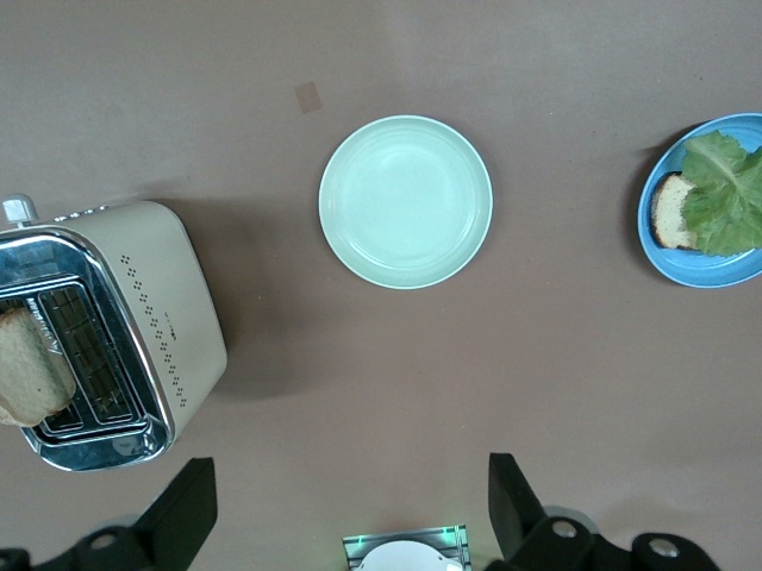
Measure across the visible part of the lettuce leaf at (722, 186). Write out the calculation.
Physical span ~ 13.7 cm
Edge pixels: (722, 135), (722, 255)
Apparent span = 255 - 135 = 120 px
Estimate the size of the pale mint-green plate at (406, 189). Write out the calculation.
Physical span ~ 19.9 cm
Edge pixels: (406, 115), (406, 288)
Apparent span = 288 - 115 = 173 px
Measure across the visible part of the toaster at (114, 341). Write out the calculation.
Physical span ~ 26.0 cm
Edge pixels: (91, 209), (136, 463)
Apparent span = sqrt((136 - 91)**2 + (463 - 209)**2) = 258 px
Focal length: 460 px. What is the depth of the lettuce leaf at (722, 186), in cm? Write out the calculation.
Depth = focal length * physical span / apparent span = 460 * 13.7 / 120 = 52.5 cm
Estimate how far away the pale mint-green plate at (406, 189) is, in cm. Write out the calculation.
Depth = focal length * physical span / apparent span = 460 * 19.9 / 173 = 52.9 cm
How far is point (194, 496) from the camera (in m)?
0.13
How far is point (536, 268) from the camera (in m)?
0.57
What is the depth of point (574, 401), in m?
0.64
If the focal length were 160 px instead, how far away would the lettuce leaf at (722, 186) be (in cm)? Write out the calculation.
Depth = focal length * physical span / apparent span = 160 * 13.7 / 120 = 18.3 cm
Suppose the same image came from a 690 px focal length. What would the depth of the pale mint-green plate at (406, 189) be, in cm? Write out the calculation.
Depth = focal length * physical span / apparent span = 690 * 19.9 / 173 = 79.4 cm
